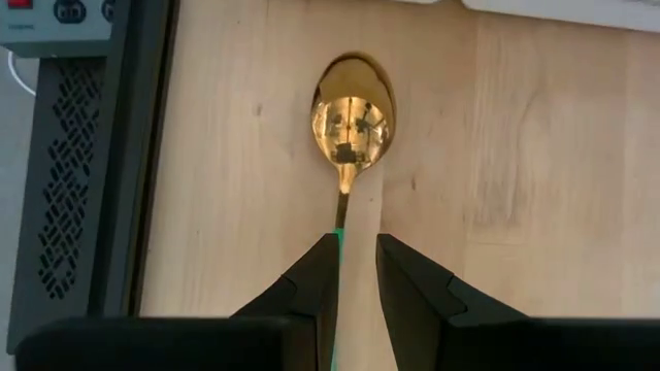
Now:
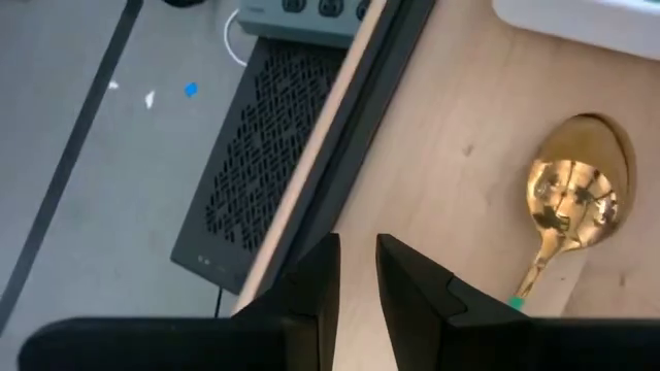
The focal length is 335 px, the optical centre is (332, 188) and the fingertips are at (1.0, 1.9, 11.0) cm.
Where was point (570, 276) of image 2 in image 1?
[376, 196]
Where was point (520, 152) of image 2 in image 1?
[303, 100]
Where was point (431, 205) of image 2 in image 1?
[240, 172]
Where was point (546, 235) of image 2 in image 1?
[345, 170]
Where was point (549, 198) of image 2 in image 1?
[338, 133]
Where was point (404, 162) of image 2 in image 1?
[201, 139]
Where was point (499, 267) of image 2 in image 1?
[318, 208]
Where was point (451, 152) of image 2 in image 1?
[242, 116]
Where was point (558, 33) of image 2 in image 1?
out of view
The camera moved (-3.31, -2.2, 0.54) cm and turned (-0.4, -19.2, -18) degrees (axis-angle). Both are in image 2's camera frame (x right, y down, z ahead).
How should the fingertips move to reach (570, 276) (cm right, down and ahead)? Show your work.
In image 1: (376, 196)
Lens distortion: small
Without the rotation = (376, 196) rotated by (0.4, 19.2, 18) degrees = (493, 228)
Shift in x = 493 - 570 = -77 px
Pixels from centre = 493 - 332 = 161 px
Depth = (focal length * move right - pixels from centre * move ahead) / shift = (335 * (-3.31) - 161 * 0.54) / (-77) = (-1108.85 - 86.94) / (-77) = -1195.79 / (-77) = 15.5 cm
Right of the camera = (x - centre x) * depth / focal length = (570 - 332) * 15.5 / 335 = 11.0 cm
Down from the camera = (y - centre y) * depth / focal length = (276 - 188) * 15.5 / 335 = 4.1 cm
Offset = (right, down, depth) - fingertips = (11.0, 4.1, 15.5) - (1.0, 1.9, 11.0) = (10.0, 2.2, 4.5) cm
Would the fingertips close on that exact spot? no
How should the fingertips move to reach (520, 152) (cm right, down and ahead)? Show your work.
In image 1: (303, 100)
Lens distortion: small
Without the rotation = (303, 100) rotated by (0.4, 19.2, 18) degrees = (446, 107)
Shift in x = 446 - 520 = -74 px
Pixels from centre = 446 - 332 = 114 px
Depth = (focal length * move right - pixels from centre * move ahead) / shift = (335 * (-3.31) - 114 * 0.54) / (-74) = (-1108.85 - 61.56) / (-74) = -1170.41 / (-74) = 15.8 cm
Right of the camera = (x - centre x) * depth / focal length = (520 - 332) * 15.8 / 335 = 8.9 cm
Down from the camera = (y - centre y) * depth / focal length = (152 - 188) * 15.8 / 335 = -1.7 cm
Offset = (right, down, depth) - fingertips = (8.9, -1.7, 15.8) - (1.0, 1.9, 11.0) = (7.9, -3.6, 4.8) cm
Would the fingertips close on that exact spot? no
